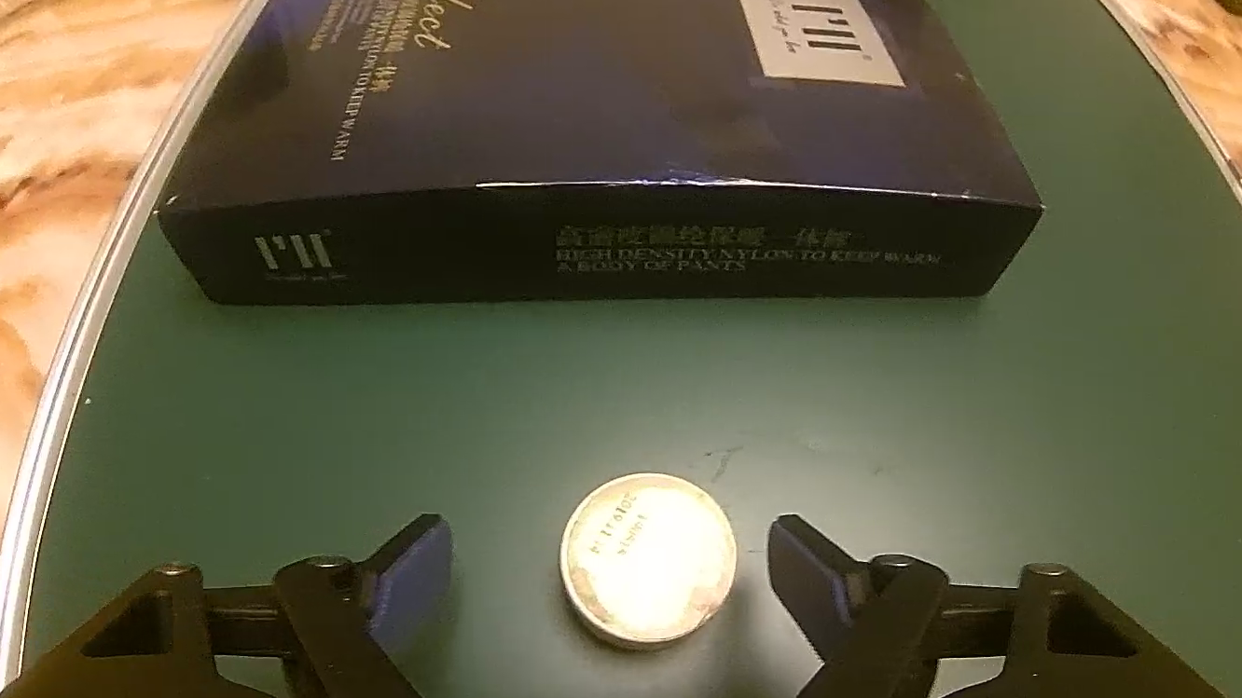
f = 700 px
Judged by actual dimensions rather than image size, the smaller of the small round pale tin located at (x=648, y=573) and the large dark blue flat box located at (x=592, y=115) is the small round pale tin.
Sliding the large dark blue flat box located at (x=592, y=115) over to the small round pale tin located at (x=648, y=573) would move it in the image in this vertical direction: down.
